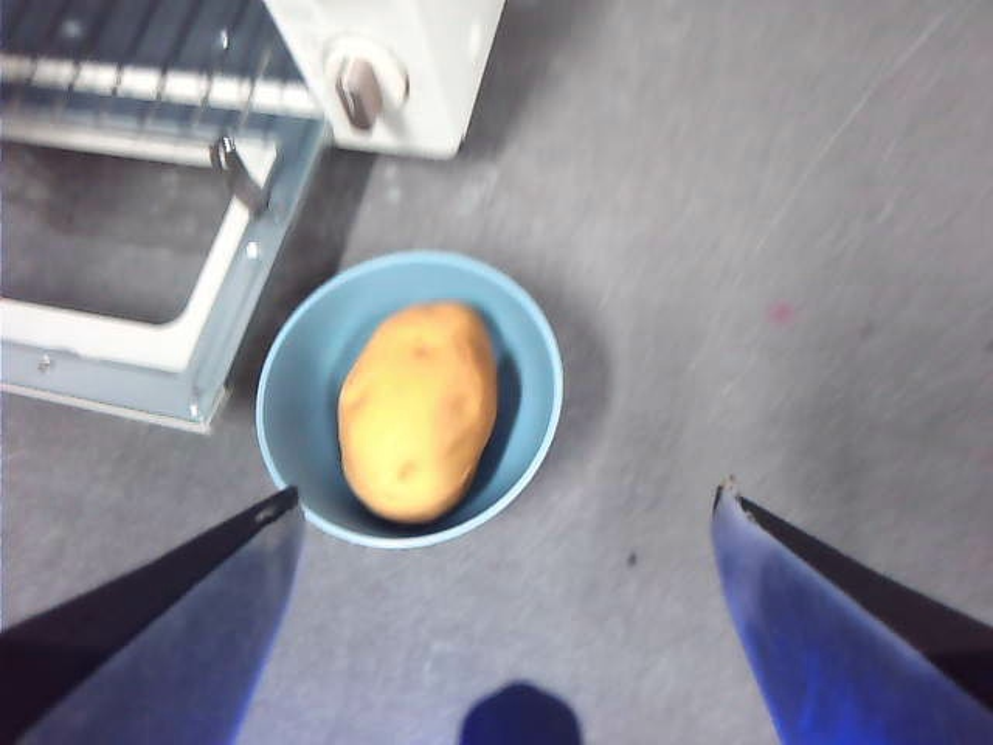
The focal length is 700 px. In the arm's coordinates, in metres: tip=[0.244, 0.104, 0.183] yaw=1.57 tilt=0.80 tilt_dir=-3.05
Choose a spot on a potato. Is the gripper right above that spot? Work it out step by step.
Potato: at (421, 407)
Where the gripper would land: (544, 605)
Offset right in the image ≈ -0.044 m
Offset up in the image ≈ 0.066 m
Image right, in the arm's axes = (cos(yaw), sin(yaw)) = (cos(1.57), sin(1.57)) = (0.001, 1.000)
Image up, in the arm's axes = (-sin(yaw), cos(yaw)) = (-1.000, 0.001)
Move = offset right · image right + offset up · image up = -0.044 · (0.001, 1.000) + 0.066 · (-1.000, 0.001) = (-0.066, -0.044) m
Target = tip + move = (0.244, 0.104) + (-0.066, -0.044) = (0.178, 0.060) m
Distance to move = √((-0.066)² + (-0.044)²) = 0.079 m
Lined up (within 0.02 m)? 0.079 ≥ 0.02, so no
